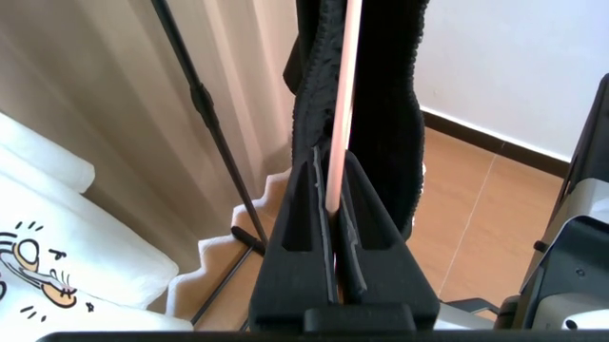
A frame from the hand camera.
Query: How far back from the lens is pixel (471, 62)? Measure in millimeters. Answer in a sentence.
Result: Seen from the camera, pixel (471, 62) lies at a depth of 1184 millimeters.
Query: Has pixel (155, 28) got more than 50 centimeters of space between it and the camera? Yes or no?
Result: Yes
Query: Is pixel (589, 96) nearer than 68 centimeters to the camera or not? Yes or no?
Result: No
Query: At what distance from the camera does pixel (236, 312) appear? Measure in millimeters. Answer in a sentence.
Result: Pixel (236, 312) is at a depth of 1086 millimeters.
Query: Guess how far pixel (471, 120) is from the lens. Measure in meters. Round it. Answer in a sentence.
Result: Pixel (471, 120) is at a depth of 1.35 meters.
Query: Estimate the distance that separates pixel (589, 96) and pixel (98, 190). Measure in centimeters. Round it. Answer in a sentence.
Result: Between pixel (589, 96) and pixel (98, 190), the distance is 146 centimeters.
